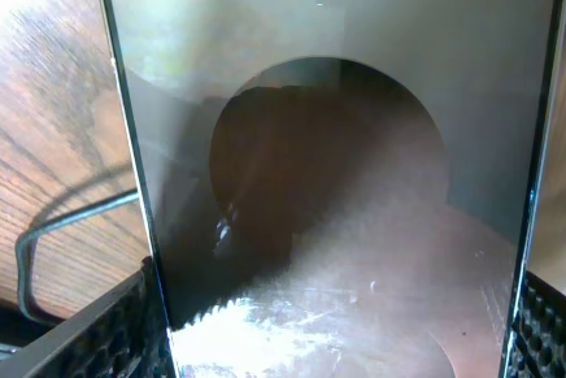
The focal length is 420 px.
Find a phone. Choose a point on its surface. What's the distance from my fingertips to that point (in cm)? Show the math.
Where the fingertips would meet: at (343, 293), depth: about 9.5 cm
Phone: at (336, 35), depth: about 7.2 cm
Forward = object depth - fingertip depth = 7.2 - 9.5 = -2.3 cm
Right of the fingertips: about -0.1 cm
Down from the fingertips: about -5.2 cm
Total distance = sqrt(forward^2 + right^2 + down^2) = sqrt((-2.3)^2 + (-0.1)^2 + (-5.2)^2) = 5.7 cm
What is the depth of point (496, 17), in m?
0.070
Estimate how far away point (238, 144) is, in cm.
7.9
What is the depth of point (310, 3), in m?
0.070
